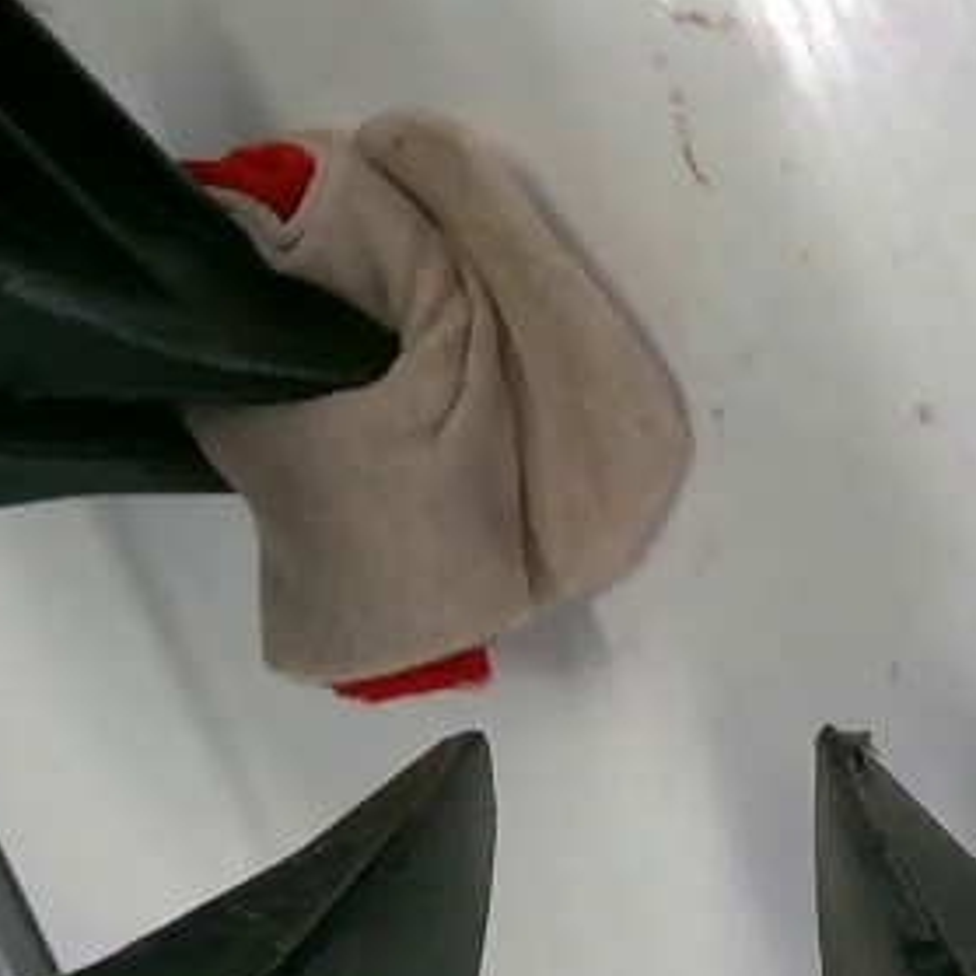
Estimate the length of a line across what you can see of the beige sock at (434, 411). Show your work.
Actual span ≈ 7.6 cm
Opposite edges: (344, 134), (506, 629)
Apparent span = √((506 − 344)² + (629 − 134)²) = 521 px
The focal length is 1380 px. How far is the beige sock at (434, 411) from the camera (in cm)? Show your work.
Distance = focal length × actual span / apparent span = 1380 × 7.6 / 521 = 20.1 cm
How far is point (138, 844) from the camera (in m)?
0.29
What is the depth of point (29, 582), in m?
0.28
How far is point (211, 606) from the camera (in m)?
0.26
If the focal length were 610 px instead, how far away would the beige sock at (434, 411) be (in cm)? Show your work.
Distance = focal length × actual span / apparent span = 610 × 7.6 / 521 = 8.9 cm
